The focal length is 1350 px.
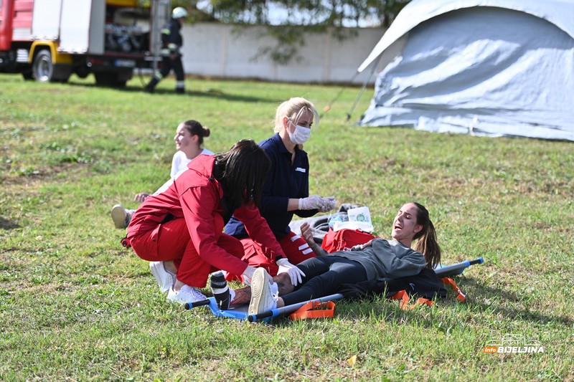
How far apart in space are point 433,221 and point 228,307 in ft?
17.2

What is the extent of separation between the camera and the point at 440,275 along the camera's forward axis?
9.30 m

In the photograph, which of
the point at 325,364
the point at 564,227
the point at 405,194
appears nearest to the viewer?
the point at 325,364

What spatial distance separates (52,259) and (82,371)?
3.92m

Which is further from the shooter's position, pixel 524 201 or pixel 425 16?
pixel 425 16

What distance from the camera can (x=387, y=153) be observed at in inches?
707

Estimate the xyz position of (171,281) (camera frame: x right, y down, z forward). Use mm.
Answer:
(-729, 572, 8531)

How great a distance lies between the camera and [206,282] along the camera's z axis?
825cm

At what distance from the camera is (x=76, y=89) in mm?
30609

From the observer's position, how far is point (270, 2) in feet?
181

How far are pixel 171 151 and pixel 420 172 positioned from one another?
3636 millimetres

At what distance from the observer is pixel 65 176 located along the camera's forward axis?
620 inches

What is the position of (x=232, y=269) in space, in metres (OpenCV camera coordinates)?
(-0.30, 0.44, 7.51)

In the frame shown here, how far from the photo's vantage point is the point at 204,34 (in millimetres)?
55094

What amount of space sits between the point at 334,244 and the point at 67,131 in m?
10.4

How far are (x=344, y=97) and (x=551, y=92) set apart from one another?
1603cm

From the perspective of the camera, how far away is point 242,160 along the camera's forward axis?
772cm

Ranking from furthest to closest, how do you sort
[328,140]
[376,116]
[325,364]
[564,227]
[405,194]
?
1. [376,116]
2. [328,140]
3. [405,194]
4. [564,227]
5. [325,364]

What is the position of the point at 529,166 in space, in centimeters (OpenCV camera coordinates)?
(303, -30, 1684)

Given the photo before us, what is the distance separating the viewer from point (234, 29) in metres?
54.1

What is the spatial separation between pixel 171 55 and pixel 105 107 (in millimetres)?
7485

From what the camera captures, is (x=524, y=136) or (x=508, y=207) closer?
(x=508, y=207)
